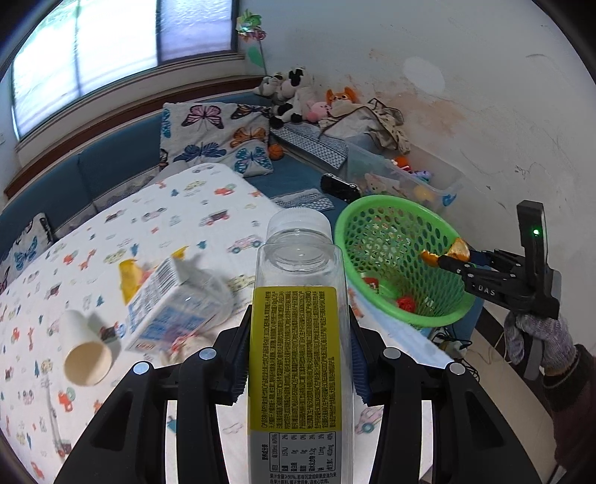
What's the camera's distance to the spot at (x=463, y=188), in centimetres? about 73.2 cm
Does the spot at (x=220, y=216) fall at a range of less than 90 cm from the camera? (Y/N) Y
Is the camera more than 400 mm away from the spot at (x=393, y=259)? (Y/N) Y
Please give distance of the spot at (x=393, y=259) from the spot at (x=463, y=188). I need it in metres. about 0.579 m
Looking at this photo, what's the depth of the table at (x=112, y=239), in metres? about 0.331 m
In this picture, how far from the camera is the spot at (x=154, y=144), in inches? about 35.2 in
